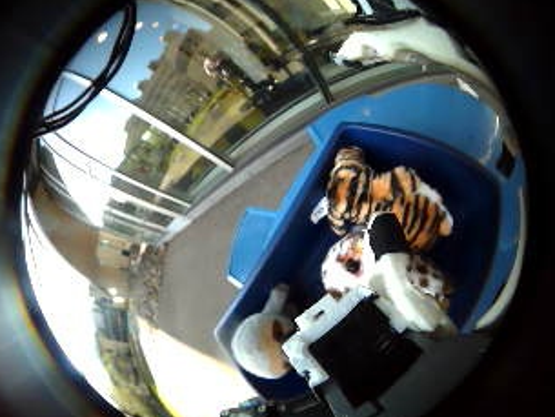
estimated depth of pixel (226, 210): 1.85 m.
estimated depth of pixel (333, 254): 0.15 m.
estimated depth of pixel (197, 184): 1.85 m.
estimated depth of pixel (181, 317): 1.68 m.
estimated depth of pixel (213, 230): 1.87 m.
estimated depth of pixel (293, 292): 0.21 m.
